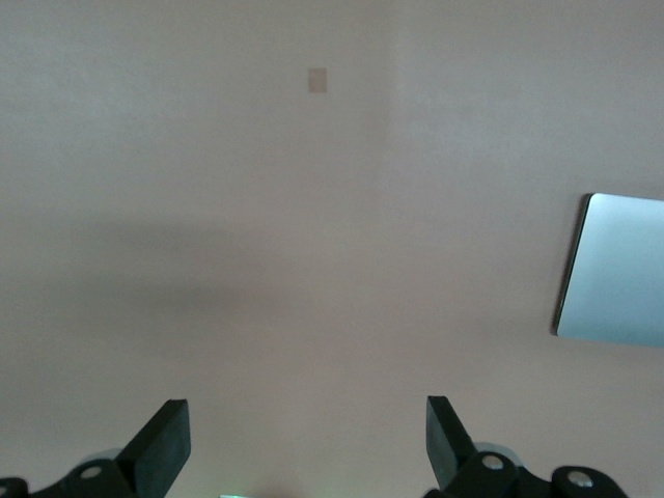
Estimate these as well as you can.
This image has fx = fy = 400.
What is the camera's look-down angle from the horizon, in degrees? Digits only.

79

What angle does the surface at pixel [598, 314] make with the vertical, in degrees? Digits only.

90

